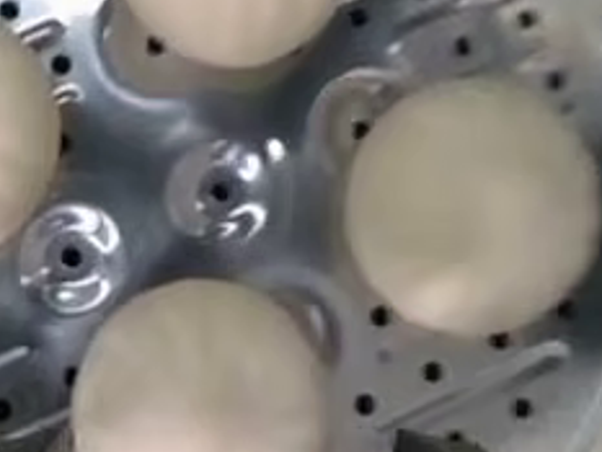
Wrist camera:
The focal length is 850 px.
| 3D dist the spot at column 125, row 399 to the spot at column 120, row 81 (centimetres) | 10.5 |
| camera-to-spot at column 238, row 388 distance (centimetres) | 22.6 |
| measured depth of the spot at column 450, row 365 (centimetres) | 27.9 |
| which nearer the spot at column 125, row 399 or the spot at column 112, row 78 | spot at column 125, row 399 |
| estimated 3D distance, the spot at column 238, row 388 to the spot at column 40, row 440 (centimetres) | 7.4 |
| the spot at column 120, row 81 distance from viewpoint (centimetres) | 27.0 |
